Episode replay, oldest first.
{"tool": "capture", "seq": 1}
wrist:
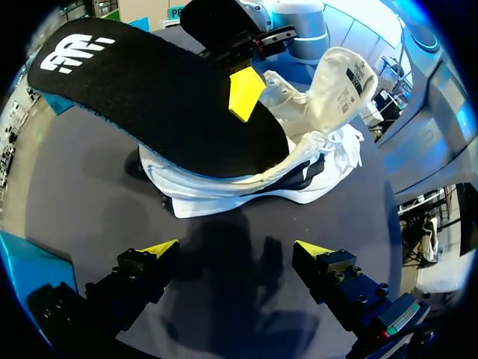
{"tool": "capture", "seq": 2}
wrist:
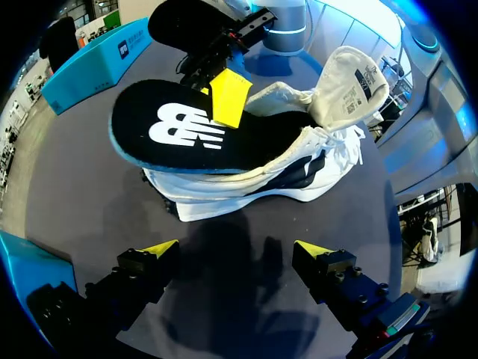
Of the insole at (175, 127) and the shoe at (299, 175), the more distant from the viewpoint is the shoe.
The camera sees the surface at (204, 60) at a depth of 0.124 m.
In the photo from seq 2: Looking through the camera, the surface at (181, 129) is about 0.082 m away.
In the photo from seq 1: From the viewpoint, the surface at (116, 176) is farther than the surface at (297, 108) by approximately 0.040 m.
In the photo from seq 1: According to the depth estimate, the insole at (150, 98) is 0.061 m from the camera.
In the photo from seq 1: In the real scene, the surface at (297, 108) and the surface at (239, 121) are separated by 0.077 m, point to point.
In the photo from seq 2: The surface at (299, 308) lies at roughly 0.144 m from the camera.
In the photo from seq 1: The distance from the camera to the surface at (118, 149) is 0.195 m.
